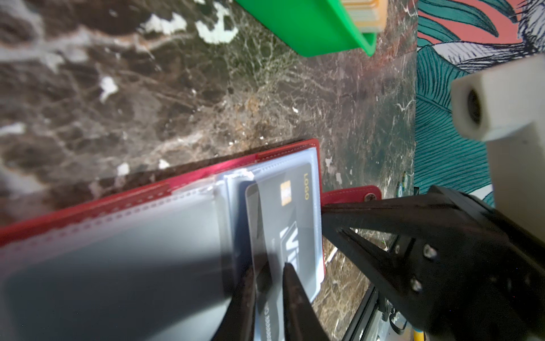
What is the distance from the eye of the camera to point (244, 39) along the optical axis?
0.304ft

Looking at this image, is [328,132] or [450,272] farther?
[328,132]

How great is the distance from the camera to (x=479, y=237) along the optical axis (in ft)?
0.297

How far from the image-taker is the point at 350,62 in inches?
7.14

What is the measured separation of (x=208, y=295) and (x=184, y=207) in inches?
1.45

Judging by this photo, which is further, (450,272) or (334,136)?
(334,136)

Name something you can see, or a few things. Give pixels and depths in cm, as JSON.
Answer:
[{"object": "dark credit card", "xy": [294, 212], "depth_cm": 10.9}]

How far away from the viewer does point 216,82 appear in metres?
0.082

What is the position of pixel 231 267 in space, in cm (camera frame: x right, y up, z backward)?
(-1.6, -4.2, -8.4)

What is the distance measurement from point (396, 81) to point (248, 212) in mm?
352

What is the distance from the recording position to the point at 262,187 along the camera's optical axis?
0.091 m

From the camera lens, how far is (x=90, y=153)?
0.181 feet

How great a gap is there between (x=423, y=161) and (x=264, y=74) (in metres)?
0.623

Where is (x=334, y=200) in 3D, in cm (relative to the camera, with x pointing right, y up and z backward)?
(5.4, -2.7, -15.2)

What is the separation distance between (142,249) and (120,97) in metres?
0.045

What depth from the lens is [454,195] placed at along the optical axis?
0.132m

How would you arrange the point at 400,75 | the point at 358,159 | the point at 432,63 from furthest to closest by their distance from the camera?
the point at 432,63, the point at 400,75, the point at 358,159

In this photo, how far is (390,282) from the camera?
0.120 m
